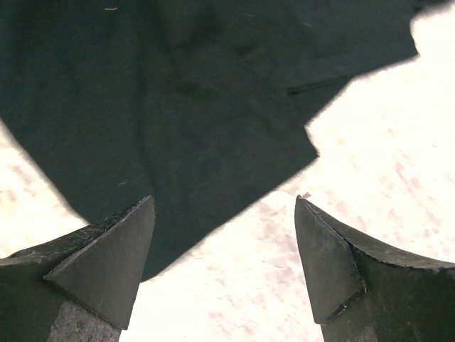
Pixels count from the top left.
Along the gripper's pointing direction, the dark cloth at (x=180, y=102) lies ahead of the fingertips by 14.0 cm.
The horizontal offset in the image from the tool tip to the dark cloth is 4.6 cm to the left.
